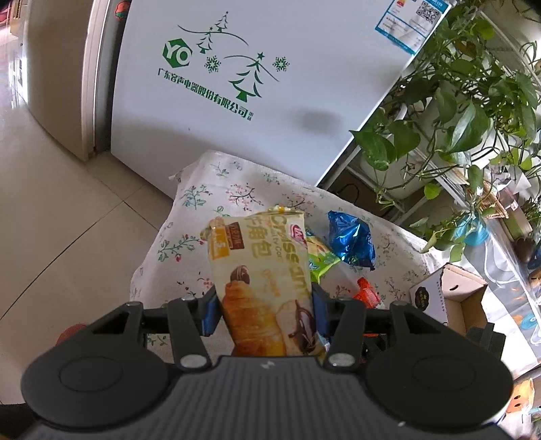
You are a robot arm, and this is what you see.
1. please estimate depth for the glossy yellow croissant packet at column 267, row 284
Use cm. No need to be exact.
Approximately 12 cm
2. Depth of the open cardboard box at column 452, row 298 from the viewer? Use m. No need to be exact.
Approximately 0.39 m
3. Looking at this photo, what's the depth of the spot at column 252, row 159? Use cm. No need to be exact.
Approximately 44 cm
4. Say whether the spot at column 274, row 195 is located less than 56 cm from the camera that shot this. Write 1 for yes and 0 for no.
1
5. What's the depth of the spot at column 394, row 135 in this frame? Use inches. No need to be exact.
Approximately 13 in
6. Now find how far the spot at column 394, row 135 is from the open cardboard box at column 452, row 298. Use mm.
Approximately 336 mm
